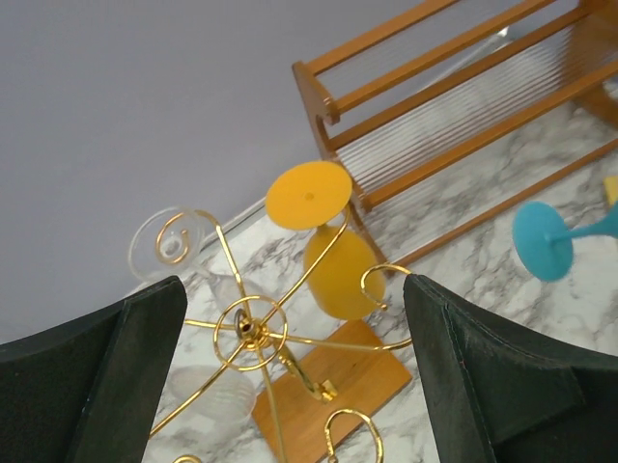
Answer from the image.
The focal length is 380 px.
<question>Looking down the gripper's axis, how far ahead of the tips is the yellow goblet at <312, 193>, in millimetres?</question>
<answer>151</answer>
